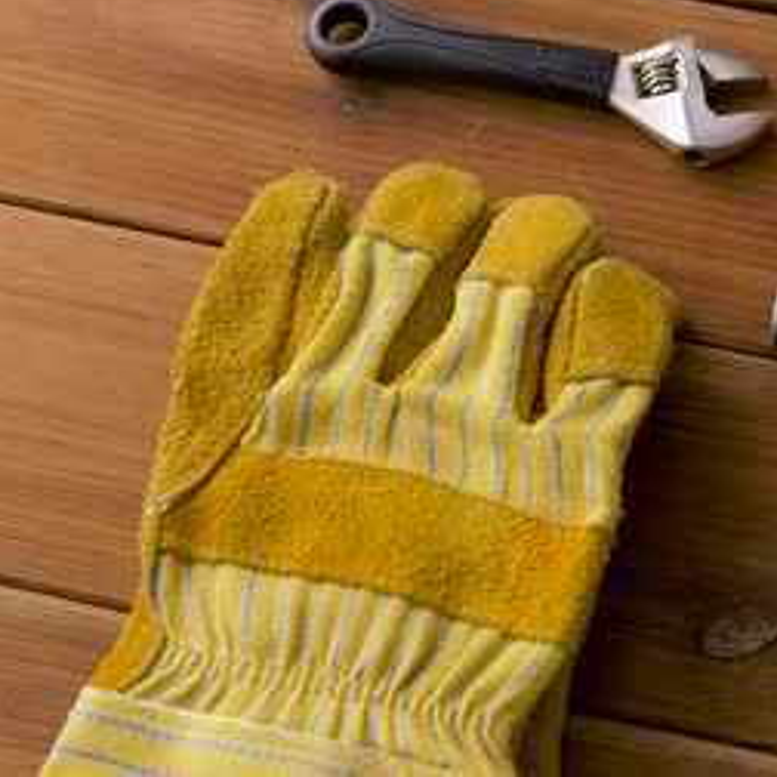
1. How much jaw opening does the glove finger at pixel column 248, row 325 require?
It's about 3.4 cm across.
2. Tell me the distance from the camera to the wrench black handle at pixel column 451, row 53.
I'd estimate 89.9 cm.
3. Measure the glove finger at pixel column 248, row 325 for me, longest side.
It measures roughly 11.5 cm.
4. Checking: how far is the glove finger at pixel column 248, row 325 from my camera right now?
83.2 cm or so.
